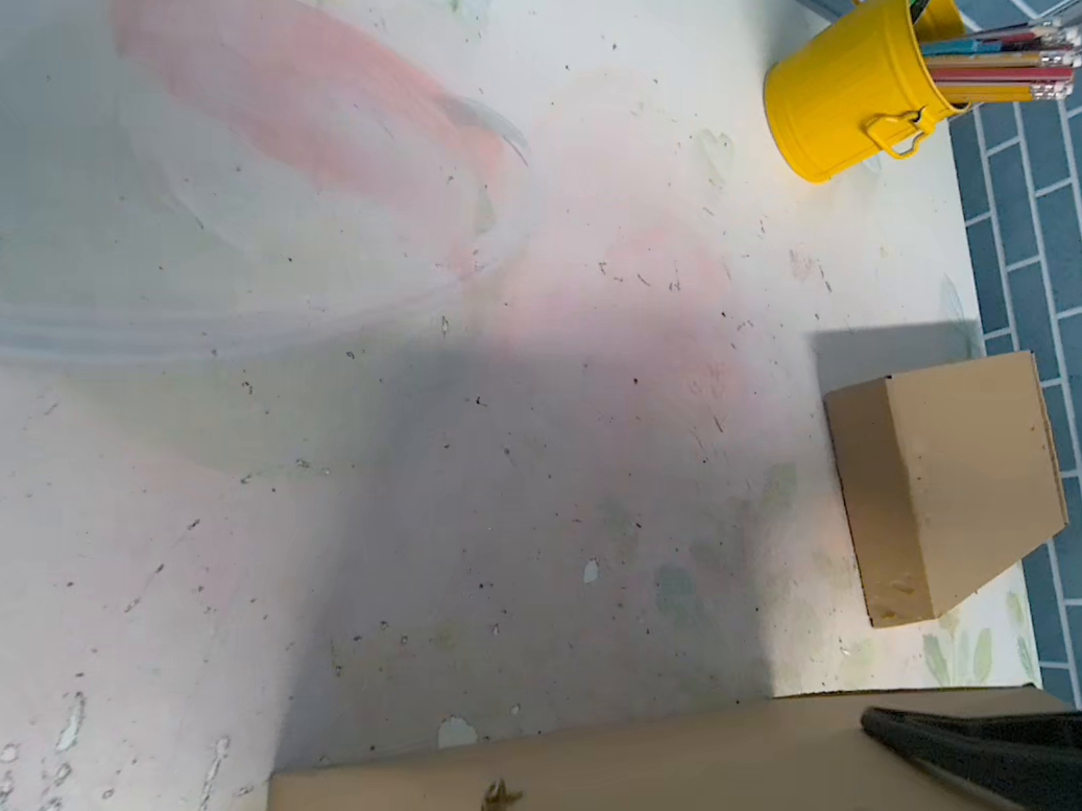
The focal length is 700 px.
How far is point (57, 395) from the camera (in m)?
0.239
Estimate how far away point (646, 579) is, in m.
0.394
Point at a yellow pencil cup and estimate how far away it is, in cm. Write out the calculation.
Location: (854, 100)
Edges: (825, 28), (923, 139)
Size in the image = √((923 − 825)² + (139 − 28)²) = 148 px
True size ≈ 10.2 cm
Distance from the camera = focal length × true size ÷ size in the image = 700 × 10.2 ÷ 148 = 48.2 cm
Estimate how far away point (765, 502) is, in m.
0.470
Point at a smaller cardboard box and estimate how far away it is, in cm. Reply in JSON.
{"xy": [937, 434], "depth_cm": 52.8}
